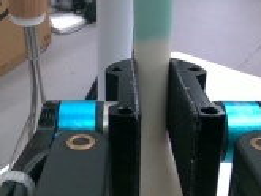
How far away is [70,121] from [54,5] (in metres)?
2.597

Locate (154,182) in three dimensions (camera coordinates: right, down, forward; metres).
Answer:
(0.007, 0.024, 0.101)

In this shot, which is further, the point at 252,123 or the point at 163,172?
the point at 163,172

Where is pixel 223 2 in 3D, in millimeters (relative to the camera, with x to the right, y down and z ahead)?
(808, -833, 2955)

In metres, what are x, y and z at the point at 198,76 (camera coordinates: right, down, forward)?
(0.018, -0.006, 0.093)

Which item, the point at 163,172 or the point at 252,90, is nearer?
the point at 163,172

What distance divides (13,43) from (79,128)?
1933 millimetres

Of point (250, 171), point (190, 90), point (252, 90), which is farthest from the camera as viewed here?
point (252, 90)

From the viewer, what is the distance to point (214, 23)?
2.573m

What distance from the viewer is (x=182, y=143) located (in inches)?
3.40

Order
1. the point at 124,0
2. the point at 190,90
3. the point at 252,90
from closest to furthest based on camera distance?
the point at 190,90 → the point at 124,0 → the point at 252,90

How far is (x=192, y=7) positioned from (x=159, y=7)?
9.468 ft

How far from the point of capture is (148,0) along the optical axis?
0.088 meters

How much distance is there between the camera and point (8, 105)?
1.652 m

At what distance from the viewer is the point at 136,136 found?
0.078m

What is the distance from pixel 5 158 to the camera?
1361 mm

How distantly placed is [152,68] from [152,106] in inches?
0.43

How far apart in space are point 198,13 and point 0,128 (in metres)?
1.841

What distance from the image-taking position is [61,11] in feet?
8.339

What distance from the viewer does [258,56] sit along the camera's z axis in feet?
7.050

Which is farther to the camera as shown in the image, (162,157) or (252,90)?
(252,90)

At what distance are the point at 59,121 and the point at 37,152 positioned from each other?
0.035 ft

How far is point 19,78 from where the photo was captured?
6.073 feet
